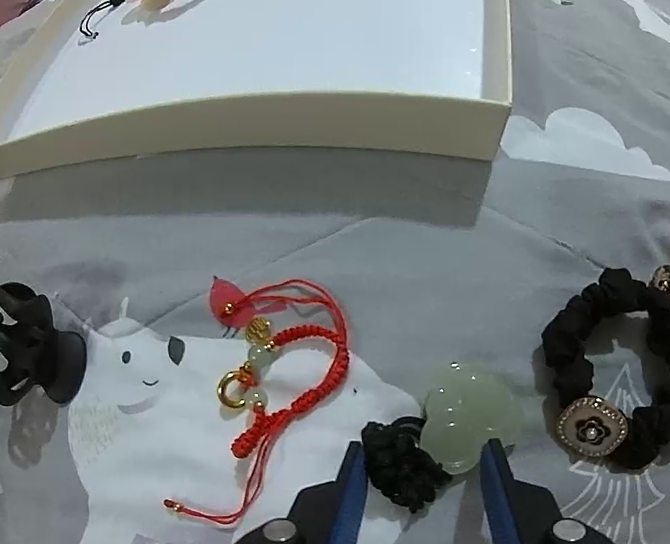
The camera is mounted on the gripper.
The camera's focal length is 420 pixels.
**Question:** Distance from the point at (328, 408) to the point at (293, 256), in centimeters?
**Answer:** around 5.5 cm

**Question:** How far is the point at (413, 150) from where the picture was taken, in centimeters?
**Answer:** around 15.9 cm

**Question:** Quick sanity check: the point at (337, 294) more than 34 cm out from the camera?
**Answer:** no

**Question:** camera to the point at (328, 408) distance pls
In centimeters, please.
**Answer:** around 13.3 cm

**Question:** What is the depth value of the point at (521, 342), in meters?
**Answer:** around 0.130 m

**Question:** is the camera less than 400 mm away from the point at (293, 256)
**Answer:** yes

